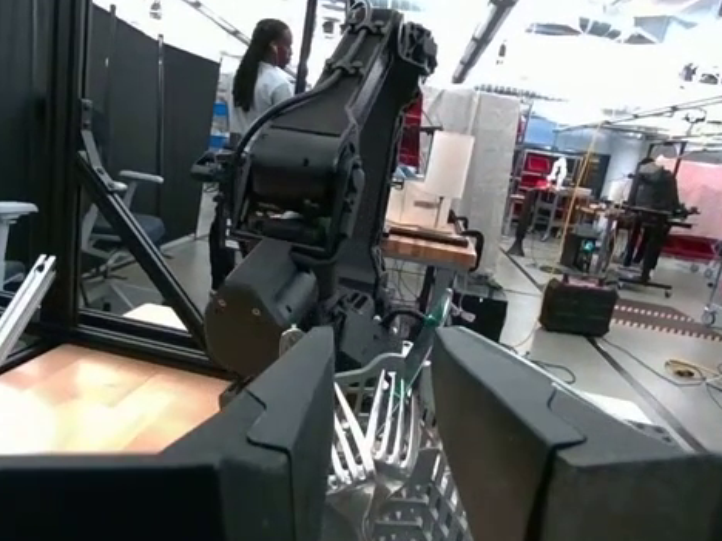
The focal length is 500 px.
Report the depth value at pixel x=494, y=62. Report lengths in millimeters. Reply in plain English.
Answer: The distance between the lens and pixel x=494, y=62 is 4975 millimeters.
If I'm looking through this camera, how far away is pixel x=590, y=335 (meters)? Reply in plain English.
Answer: The depth of pixel x=590, y=335 is 3.724 meters.
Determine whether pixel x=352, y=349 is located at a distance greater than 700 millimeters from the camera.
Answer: No
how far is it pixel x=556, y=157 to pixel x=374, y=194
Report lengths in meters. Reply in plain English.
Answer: Pixel x=556, y=157 and pixel x=374, y=194 are 5.085 meters apart.
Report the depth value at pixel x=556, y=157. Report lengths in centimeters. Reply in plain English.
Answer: From where the picture was taken, pixel x=556, y=157 is about 510.5 centimeters away.
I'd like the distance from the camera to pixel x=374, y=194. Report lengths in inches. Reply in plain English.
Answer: Looking through the camera, pixel x=374, y=194 is about 20.6 inches away.
